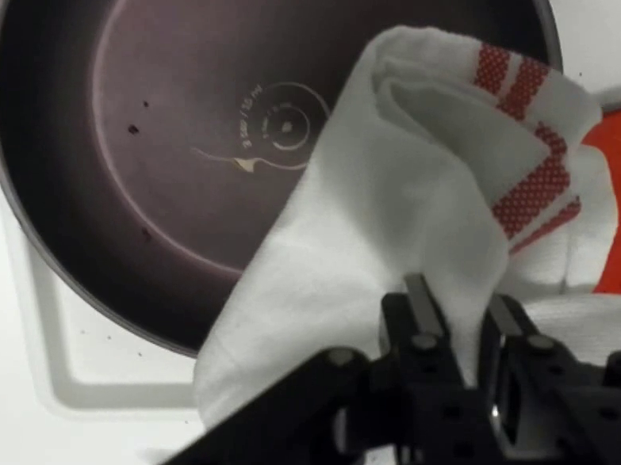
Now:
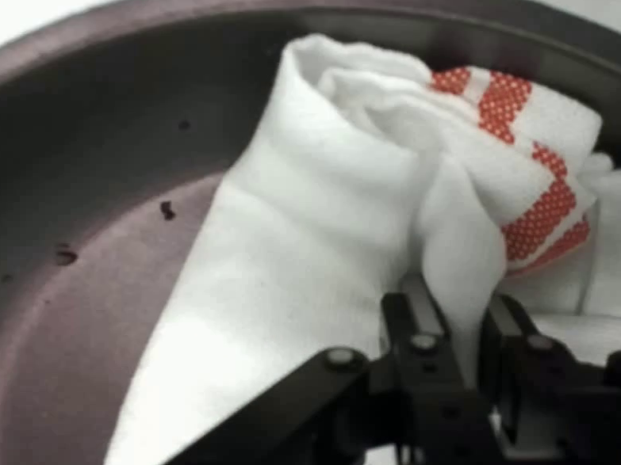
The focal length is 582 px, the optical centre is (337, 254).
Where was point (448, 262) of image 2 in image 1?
moved
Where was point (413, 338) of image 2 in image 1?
on the gripper
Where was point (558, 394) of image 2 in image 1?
on the gripper
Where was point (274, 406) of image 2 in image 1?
on the gripper
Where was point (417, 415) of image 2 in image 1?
on the gripper
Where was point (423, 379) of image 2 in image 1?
on the gripper
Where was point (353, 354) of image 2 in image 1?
on the gripper
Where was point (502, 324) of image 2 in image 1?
on the gripper
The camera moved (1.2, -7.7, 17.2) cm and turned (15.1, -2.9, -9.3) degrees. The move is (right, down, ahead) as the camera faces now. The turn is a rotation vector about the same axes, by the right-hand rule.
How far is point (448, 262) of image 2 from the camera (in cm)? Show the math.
Match in image 1: it moved, so can't triangulate
Estimated depth ≈ 15.1 cm
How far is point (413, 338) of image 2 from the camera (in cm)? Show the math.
Match in image 1: it moves with the camera, so can't triangulate
Estimated depth ≈ 13.2 cm
